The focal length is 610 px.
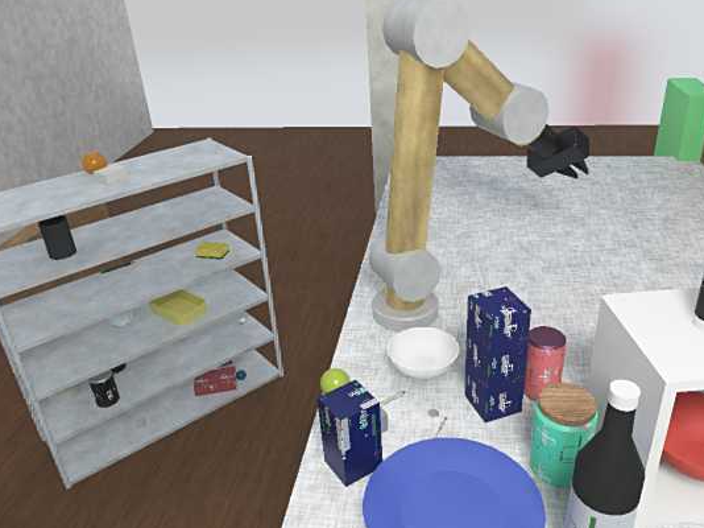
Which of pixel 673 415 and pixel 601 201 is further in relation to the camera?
pixel 601 201

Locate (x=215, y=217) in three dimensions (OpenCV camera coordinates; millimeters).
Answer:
(-447, -153, 2027)

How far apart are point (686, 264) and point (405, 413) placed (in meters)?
0.839

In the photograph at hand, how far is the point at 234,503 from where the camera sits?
6.240ft

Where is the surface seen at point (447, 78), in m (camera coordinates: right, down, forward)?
(0.175, -0.339, 1.116)

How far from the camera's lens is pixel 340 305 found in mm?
2846

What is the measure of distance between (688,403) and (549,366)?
21.9cm

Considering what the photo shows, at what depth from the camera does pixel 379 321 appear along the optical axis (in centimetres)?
129.1

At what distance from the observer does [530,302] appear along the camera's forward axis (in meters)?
1.338

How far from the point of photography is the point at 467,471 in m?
0.935

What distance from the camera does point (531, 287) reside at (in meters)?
1.394

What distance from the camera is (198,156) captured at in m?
2.028

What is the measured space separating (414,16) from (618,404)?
689 millimetres

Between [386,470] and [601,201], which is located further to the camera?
[601,201]

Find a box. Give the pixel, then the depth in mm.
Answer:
(351, 432), 889 mm

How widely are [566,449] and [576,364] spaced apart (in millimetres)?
319

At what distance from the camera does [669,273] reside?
1406 mm

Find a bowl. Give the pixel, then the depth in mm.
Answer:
(423, 351), 1200 mm
